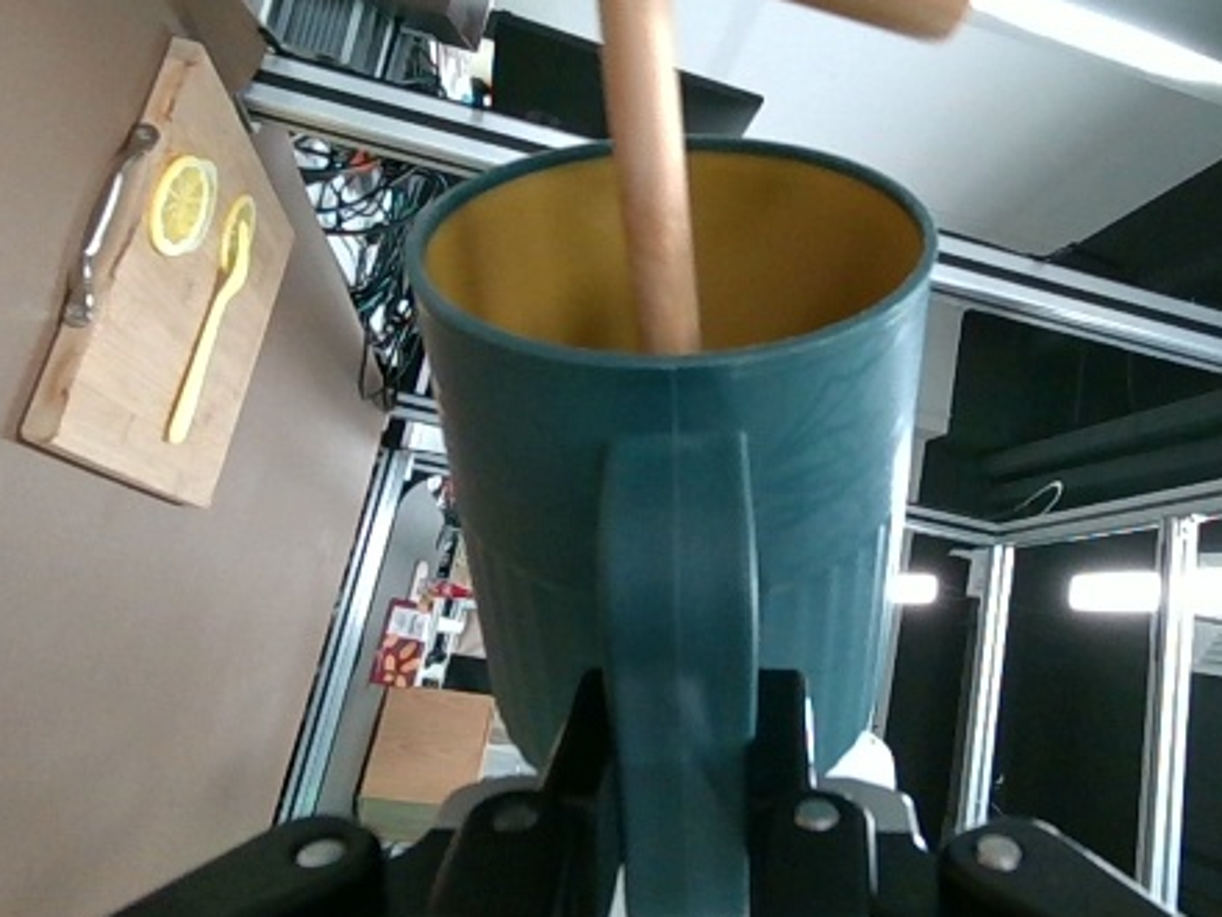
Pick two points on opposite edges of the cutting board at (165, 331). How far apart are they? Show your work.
True size ≈ 24.2 cm
Opposite edges: (111, 474), (244, 126)
Size in the image = √((244 - 111)² + (474 - 126)²) = 373 px
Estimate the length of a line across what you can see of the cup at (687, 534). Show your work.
True size ≈ 6.5 cm
Opposite edges: (465, 534), (892, 534)
Size in the image = 892 - 465 = 427 px
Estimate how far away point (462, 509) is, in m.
0.166
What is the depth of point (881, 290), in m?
0.196
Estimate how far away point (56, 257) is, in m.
0.538
